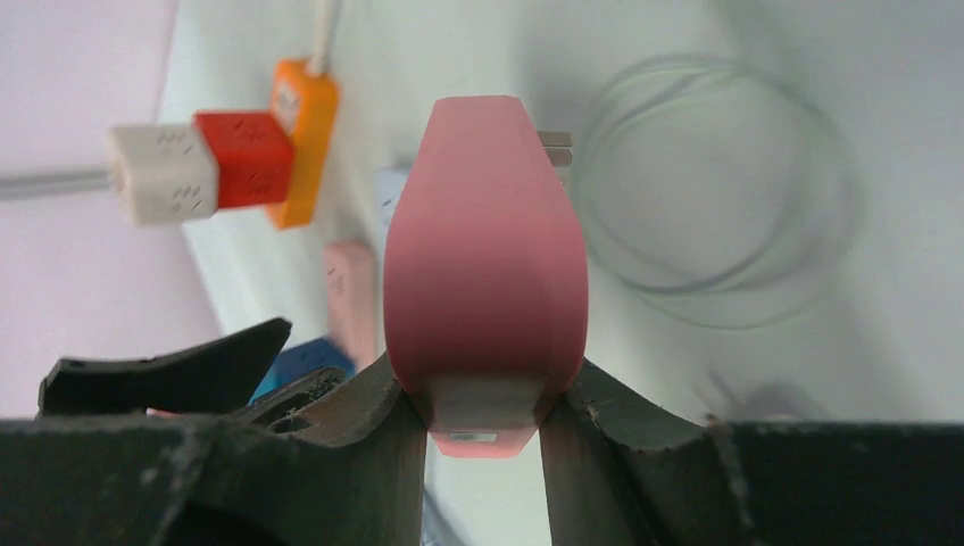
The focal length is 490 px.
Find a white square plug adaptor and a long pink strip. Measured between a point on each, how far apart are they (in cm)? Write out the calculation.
White square plug adaptor: pixel (161, 158), depth ≈ 33.8 cm
Long pink strip: pixel (487, 283), depth ≈ 8.1 cm
Gap in the image plane ≈ 24.1 cm
Depth gap = 33.8 - 8.1 = 25.7 cm
Total distance = √(gap in the image plane² + depth gap²) = √(24.1² + 25.7²) = 35.2 cm
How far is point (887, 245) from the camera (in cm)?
17.3
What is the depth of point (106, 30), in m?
0.58
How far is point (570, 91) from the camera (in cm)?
24.7
